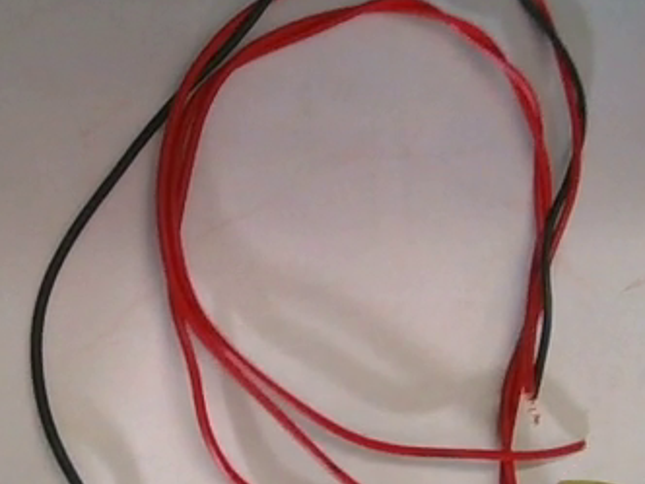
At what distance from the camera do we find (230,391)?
0.227 m

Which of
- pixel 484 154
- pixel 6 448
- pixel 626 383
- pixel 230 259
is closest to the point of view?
pixel 6 448

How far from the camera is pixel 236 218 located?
23.3 cm

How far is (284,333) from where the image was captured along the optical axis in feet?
0.776

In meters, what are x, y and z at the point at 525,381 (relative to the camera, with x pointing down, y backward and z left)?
(0.047, -0.265, -0.068)

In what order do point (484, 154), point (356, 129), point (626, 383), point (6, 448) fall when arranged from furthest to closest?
point (626, 383)
point (484, 154)
point (356, 129)
point (6, 448)

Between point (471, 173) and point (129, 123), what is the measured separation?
121 mm

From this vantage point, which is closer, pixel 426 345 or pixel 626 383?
pixel 426 345

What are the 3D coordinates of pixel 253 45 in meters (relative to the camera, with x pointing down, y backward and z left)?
(-0.061, -0.237, 0.022)

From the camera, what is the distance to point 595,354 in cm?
29.0

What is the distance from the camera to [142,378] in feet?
0.709

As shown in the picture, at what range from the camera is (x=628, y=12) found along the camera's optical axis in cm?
31.4

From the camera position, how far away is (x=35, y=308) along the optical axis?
204mm

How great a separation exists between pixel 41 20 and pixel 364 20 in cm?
10.6

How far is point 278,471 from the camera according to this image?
23.2 centimetres

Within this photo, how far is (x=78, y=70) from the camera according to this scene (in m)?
0.216

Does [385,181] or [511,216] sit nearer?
[385,181]

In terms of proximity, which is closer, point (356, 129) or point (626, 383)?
point (356, 129)

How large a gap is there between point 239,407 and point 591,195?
0.158 metres

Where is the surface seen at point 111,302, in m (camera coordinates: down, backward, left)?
(0.017, -0.214, 0.060)

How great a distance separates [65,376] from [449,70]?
165mm

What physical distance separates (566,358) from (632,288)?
0.140 ft

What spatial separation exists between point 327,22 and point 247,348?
0.109 meters
